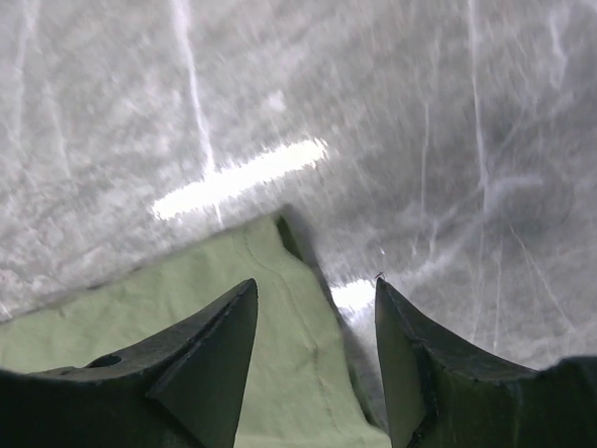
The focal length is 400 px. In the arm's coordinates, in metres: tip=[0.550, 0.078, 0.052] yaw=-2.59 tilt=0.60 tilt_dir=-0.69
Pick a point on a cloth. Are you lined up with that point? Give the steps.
Cloth: pixel (305, 434)
Spot straight below the gripper: (334, 257)
Error right in the image ≈ -0.017 m
Error up in the image ≈ -0.107 m
Image right, in the arm's axes = (cos(yaw), sin(yaw)) = (cos(-2.59), sin(-2.59)) = (-0.852, -0.524)
Image up, in the arm's axes = (-sin(yaw), cos(yaw)) = (0.524, -0.852)
Move = error right · image right + error up · image up = -0.017 · (-0.852, -0.524) + (-0.107) · (0.524, -0.852) = (-0.042, 0.100) m
New position = tip + move = (0.550, 0.078) + (-0.042, 0.100) = (0.508, 0.178) m
Length of the move = √((-0.042)² + 0.100²) = 0.108 m
Lined up (within 0.02 m)? 0.108 ≥ 0.02, so no
